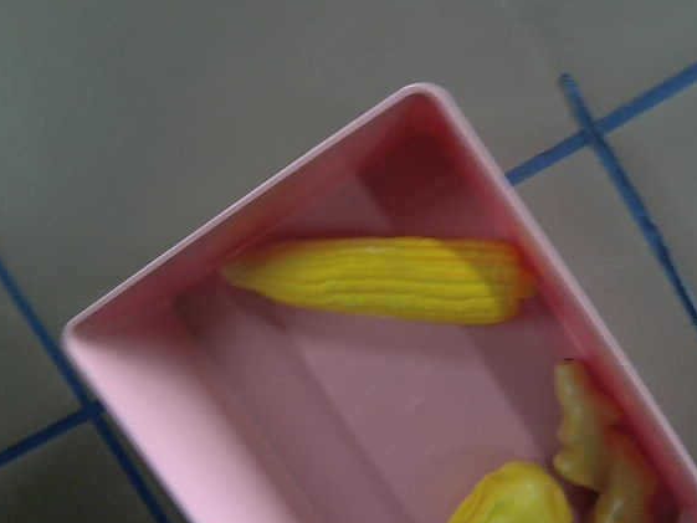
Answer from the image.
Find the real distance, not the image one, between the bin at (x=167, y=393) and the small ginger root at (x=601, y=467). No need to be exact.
0.28 m
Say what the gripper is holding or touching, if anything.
No gripper is visible in the photo, and nothing is seen being held.
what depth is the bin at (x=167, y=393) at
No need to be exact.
0.37 m
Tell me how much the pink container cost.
I can't tell what the pink container cost from the photo.
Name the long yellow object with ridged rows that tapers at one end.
It looks like an ear of corn, probably a toy one.
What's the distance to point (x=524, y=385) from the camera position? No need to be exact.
0.37 m
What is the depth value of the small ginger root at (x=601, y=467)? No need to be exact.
0.36 m
